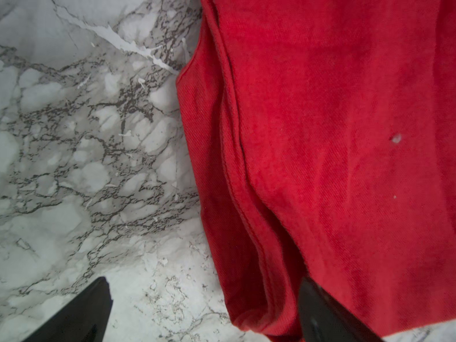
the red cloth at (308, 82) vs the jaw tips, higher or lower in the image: higher
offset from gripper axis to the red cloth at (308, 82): 7.3 cm right, 8.2 cm up
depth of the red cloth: 13.0 cm
